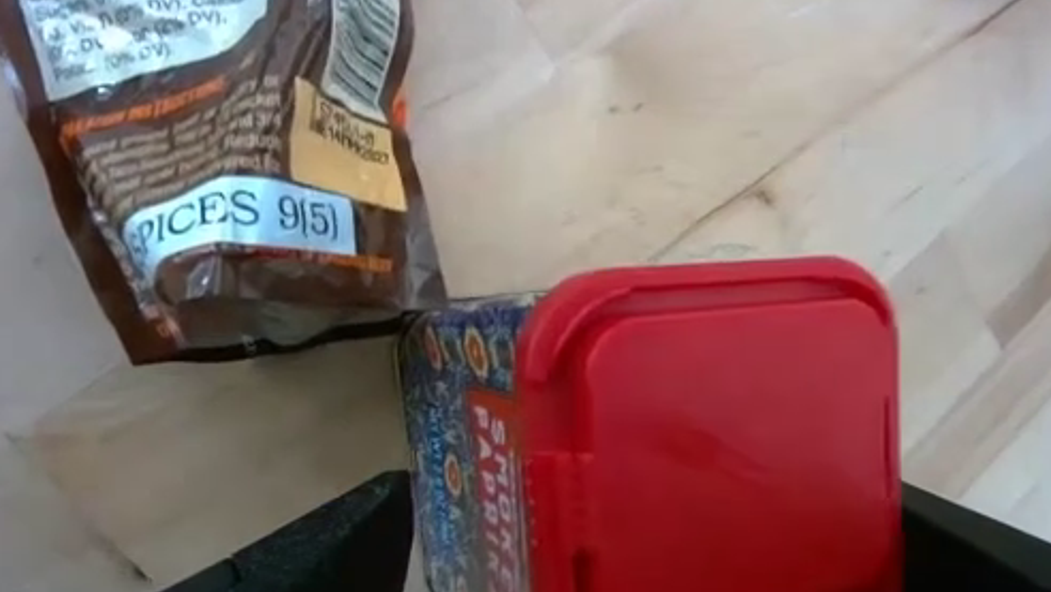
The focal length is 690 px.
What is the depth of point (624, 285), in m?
0.068
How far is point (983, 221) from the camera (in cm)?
19.6
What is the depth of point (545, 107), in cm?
14.4
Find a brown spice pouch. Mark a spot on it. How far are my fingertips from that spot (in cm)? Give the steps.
Where the fingertips would meet: at (630, 497), depth: about 11.0 cm
Brown spice pouch: at (216, 167), depth: about 9.3 cm
Ahead = object depth - fingertip depth = 9.3 - 11.0 = -1.7 cm
Right of the fingertips: about -5.7 cm
Down from the fingertips: about -4.7 cm
Total distance = sqrt(ahead^2 + right^2 + down^2) = sqrt((-1.7)^2 + (-5.7)^2 + (-4.7)^2) = 7.6 cm
